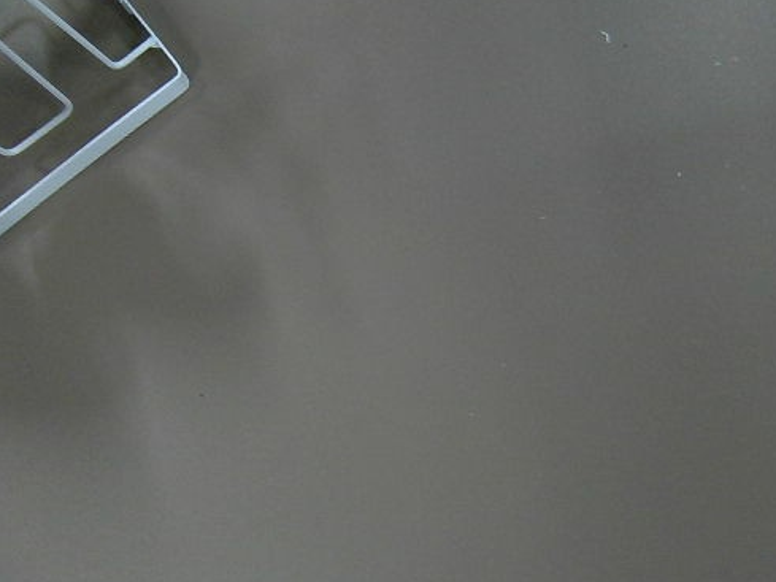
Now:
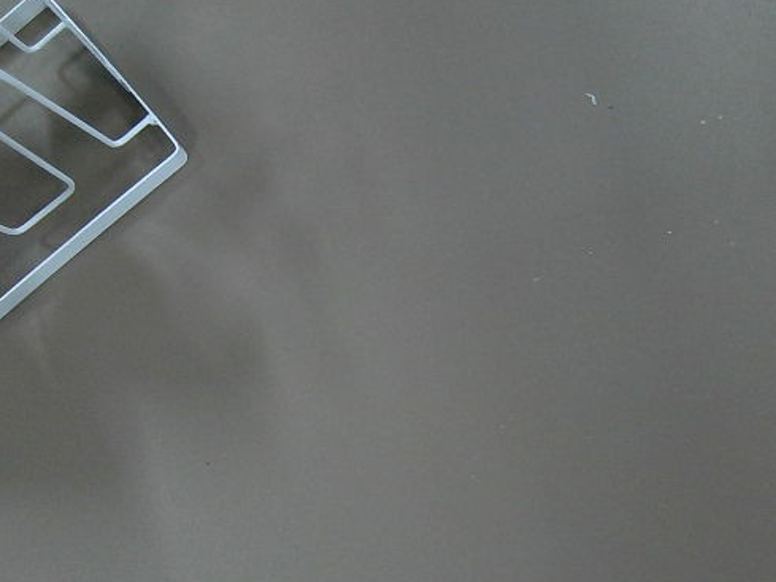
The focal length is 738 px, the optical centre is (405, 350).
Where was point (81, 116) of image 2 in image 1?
[83, 33]
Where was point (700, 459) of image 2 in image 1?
[702, 402]
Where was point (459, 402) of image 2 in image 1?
[461, 339]
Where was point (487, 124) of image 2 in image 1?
[498, 58]
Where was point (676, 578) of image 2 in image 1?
[674, 520]
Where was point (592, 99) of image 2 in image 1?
[606, 36]
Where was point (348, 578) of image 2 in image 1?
[343, 513]
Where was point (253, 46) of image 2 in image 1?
out of view
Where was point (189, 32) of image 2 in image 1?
out of view
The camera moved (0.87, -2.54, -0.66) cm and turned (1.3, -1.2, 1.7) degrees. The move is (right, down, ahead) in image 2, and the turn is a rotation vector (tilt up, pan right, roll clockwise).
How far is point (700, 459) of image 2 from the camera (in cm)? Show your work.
Match in image 1: (702, 402)
Lens distortion: small
With the camera's turn undone = (702, 402) rotated by (-1.3, 1.2, -1.7) degrees = (722, 410)
Disparity in y = 410 - 459 = -49 px
Pixels from centre = 410 - 350 = 60 px
Depth = (focal length * move down - pixels from centre * move ahead) / disparity = (738 * (-2.54) - 60 * (-0.66)) / (-49) = (-1874.52 - (-39.6)) / (-49) = -1834.92 / (-49) = 37.4 cm
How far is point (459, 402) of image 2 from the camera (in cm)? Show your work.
Match in image 1: (461, 339)
Lens distortion: small
With the camera's turn undone = (461, 339) rotated by (-1.3, 1.2, -1.7) degrees = (476, 354)
Disparity in y = 354 - 402 = -48 px
Pixels from centre = 354 - 350 = 4 px
Depth = (focal length * move down - pixels from centre * move ahead) / disparity = (738 * (-2.54) - 4 * (-0.66)) / (-48) = (-1874.52 - (-2.64)) / (-48) = -1871.88 / (-48) = 39.0 cm
